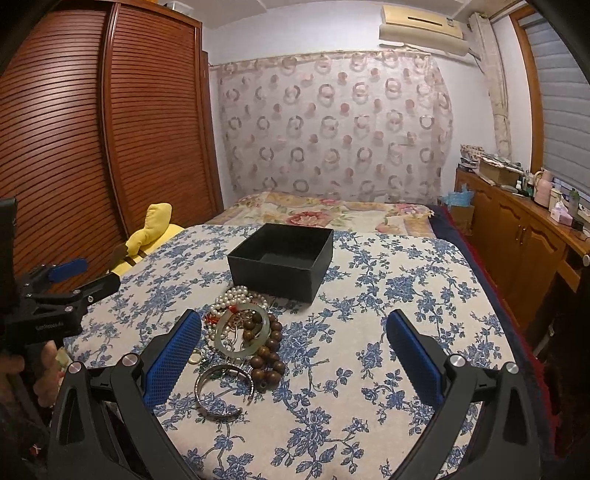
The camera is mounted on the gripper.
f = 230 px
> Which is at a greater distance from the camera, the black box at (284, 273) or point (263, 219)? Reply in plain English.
In this photo, of the black box at (284, 273) and point (263, 219), the more distant one is point (263, 219).
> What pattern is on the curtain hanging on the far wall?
The curtain has a repeating pattern of rings or circles.
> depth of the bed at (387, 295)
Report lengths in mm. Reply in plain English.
The z-distance from the camera to the bed at (387, 295) is 306 millimetres.
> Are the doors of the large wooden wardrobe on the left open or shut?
They are shut.
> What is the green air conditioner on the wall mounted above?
The air conditioner is cream or pale yellow rather than green, and it is mounted above the curtain.
